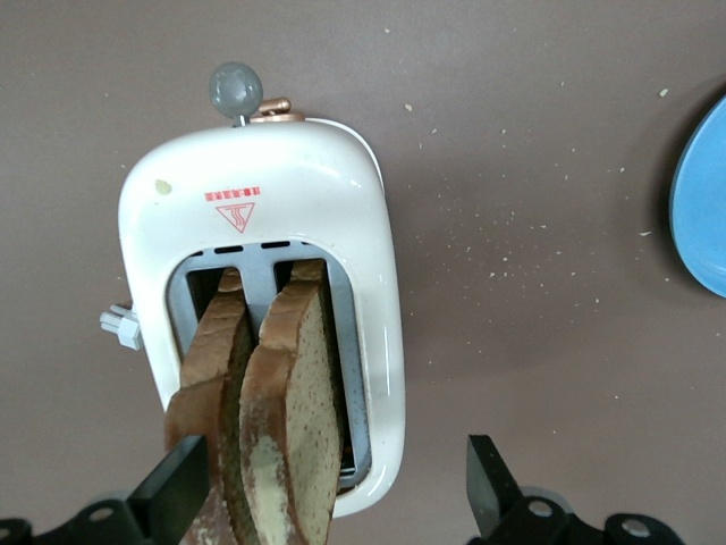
Prompt: Depth estimate for the blue plate at (x=703, y=203), please.
(A) 24.3 centimeters (B) 35.5 centimeters
Response: B

Prompt: farther from camera: the surface at (x=207, y=185) or the surface at (x=114, y=388)?
(A) the surface at (x=207, y=185) (B) the surface at (x=114, y=388)
Response: B

Prompt: So how far away from us is the surface at (x=221, y=516) in this picture?
(A) 8.8 centimeters (B) 16.0 centimeters
Response: B

Prompt: Camera-to-white toaster at (x=284, y=183) range?
(A) 36.6 centimeters (B) 19.1 centimeters
Response: B

Prompt: The surface at (x=285, y=25) closer than 70 centimeters to the lens?
(A) No (B) Yes
Response: B

Prompt: I'd like the distance from the camera to the surface at (x=653, y=89).
(A) 33.4 centimeters (B) 67.9 centimeters (C) 137.8 centimeters
Response: A

Prompt: Taking 60 centimeters as the threshold, is the surface at (x=582, y=35) beyond it from the camera?
(A) Yes (B) No
Response: B

